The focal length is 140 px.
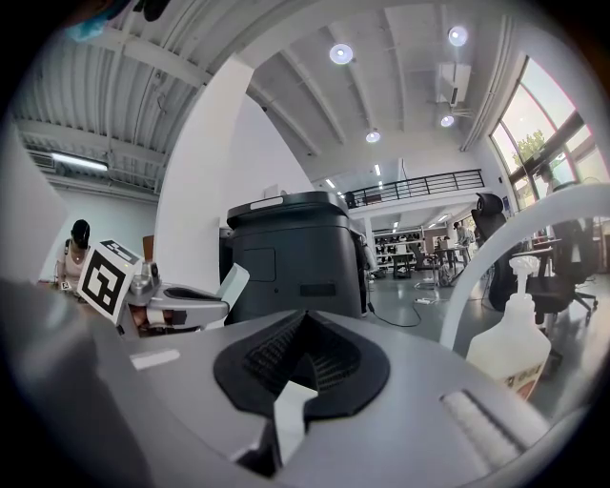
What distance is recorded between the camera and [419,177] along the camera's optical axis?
4264 mm

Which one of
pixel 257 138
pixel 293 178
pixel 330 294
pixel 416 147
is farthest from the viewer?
pixel 416 147

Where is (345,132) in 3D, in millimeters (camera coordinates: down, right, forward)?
(-4394, 1559, 5000)

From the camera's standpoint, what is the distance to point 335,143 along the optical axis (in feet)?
18.011

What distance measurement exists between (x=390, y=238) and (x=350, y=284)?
231.79 inches

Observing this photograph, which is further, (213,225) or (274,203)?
(213,225)

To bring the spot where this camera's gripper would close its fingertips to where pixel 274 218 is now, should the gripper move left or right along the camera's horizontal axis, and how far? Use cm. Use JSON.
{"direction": "left", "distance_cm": 11.7}

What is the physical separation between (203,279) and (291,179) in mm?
2671

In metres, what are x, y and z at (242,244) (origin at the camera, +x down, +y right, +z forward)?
(0.019, -0.268, 0.562)

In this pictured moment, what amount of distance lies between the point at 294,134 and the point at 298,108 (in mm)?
1104

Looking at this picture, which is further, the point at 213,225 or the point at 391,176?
the point at 391,176

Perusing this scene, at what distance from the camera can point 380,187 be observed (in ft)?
17.307

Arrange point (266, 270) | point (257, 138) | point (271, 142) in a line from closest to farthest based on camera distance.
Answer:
point (266, 270) < point (257, 138) < point (271, 142)

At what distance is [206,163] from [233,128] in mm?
310

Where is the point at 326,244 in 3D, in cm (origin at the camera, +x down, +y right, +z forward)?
(1.6, 6.4, 47.9)

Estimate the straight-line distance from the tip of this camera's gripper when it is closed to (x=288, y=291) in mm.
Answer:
391

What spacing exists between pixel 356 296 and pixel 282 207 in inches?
15.98

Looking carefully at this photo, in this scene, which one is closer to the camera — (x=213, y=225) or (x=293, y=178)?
(x=213, y=225)

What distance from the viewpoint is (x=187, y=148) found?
42.1 cm

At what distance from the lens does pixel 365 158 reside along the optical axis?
16.339 ft

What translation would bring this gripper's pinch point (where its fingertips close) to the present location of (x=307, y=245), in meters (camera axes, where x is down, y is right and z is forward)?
(-0.034, 0.007, 0.379)

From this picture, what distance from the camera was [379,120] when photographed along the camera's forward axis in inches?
158.63

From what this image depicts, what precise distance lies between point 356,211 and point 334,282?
18.549ft

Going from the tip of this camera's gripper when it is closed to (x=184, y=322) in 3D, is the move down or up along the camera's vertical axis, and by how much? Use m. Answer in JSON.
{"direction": "down", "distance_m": 0.050}

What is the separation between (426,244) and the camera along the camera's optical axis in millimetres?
4580

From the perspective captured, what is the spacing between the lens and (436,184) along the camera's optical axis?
3.954 metres

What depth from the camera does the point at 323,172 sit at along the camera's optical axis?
19.088 ft
